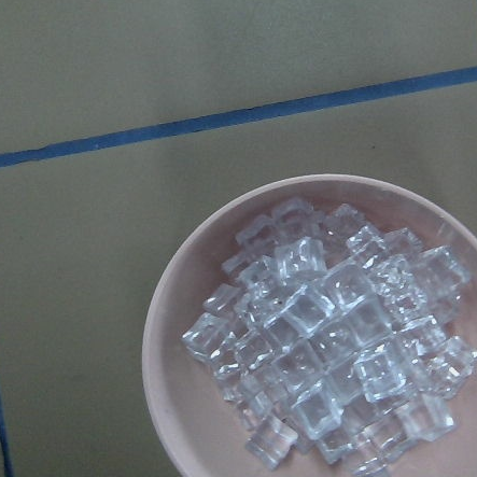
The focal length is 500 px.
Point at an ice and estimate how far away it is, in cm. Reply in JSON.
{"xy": [274, 437], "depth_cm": 31.9}
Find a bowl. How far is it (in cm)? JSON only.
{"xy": [201, 434], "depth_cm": 30.0}
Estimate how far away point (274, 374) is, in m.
0.311
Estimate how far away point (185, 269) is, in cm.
28.2
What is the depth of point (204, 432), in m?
0.302
